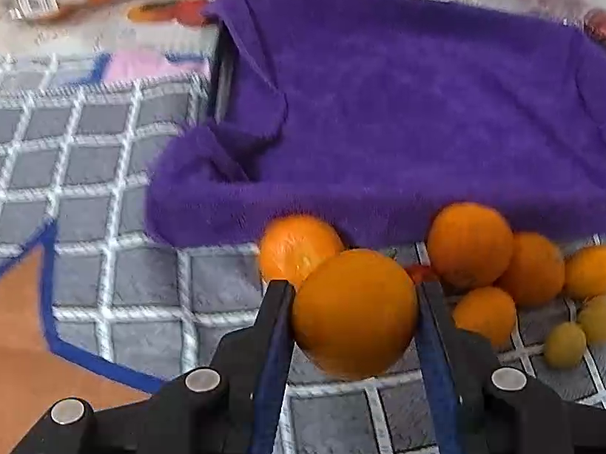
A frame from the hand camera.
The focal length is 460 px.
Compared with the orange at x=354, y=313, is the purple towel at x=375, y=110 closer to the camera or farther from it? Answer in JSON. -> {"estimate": "farther"}
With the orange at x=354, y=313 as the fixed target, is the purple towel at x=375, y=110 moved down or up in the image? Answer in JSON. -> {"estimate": "down"}
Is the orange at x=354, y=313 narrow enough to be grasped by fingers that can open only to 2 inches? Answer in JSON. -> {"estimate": true}
